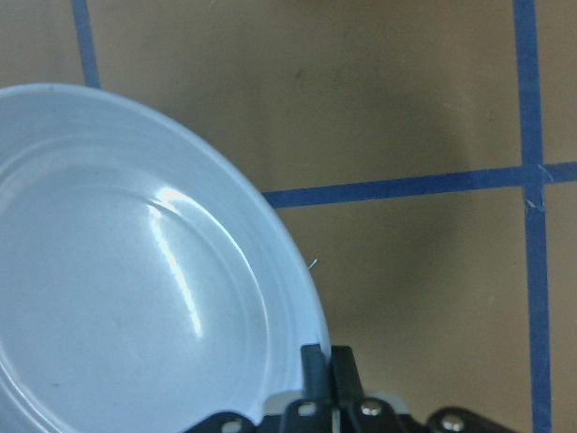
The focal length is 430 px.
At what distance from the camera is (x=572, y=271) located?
21.7 centimetres

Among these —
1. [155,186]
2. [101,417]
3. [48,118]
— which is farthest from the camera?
[101,417]

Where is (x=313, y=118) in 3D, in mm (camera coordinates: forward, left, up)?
(233, -13, 53)

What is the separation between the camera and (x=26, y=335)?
0.21 m

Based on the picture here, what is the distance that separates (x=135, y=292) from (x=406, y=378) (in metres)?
0.15

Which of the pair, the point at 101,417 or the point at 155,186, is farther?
the point at 101,417

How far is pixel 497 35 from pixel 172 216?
0.18 meters

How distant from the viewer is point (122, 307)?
0.20m

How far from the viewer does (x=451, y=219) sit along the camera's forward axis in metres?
0.23

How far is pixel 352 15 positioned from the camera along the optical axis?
0.22 meters

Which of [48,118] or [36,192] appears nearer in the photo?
[48,118]

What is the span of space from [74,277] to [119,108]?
85 millimetres

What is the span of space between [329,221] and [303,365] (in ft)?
0.36

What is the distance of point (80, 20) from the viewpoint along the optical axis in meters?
0.25

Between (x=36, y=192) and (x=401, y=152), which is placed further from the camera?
(x=401, y=152)

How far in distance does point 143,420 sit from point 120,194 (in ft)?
0.35

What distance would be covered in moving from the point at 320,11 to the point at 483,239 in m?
0.15

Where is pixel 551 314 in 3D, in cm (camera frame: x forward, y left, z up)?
(22.3, -13.7, -5.1)

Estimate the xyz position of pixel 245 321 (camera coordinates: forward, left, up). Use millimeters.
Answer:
(197, 19, -47)

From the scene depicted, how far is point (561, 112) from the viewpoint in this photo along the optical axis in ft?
0.68

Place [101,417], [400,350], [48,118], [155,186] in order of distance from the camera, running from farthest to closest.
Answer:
[400,350]
[101,417]
[155,186]
[48,118]

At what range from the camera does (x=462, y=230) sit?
0.23 meters

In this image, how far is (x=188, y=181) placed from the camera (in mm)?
186
